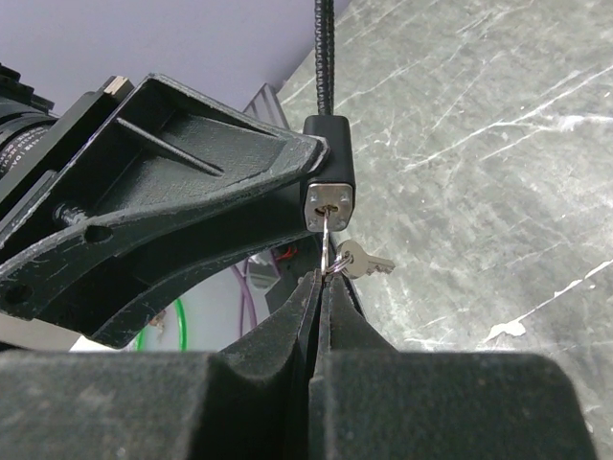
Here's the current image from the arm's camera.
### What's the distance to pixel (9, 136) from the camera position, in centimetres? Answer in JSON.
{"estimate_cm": 18.9}

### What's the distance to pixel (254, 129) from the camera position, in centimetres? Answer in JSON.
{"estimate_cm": 15.3}

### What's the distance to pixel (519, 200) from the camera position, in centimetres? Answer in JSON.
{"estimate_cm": 34.5}

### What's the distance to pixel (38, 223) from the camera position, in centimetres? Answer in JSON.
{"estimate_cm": 15.2}

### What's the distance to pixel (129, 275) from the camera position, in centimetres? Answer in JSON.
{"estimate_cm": 18.4}

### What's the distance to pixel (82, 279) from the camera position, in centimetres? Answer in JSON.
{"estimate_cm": 17.6}

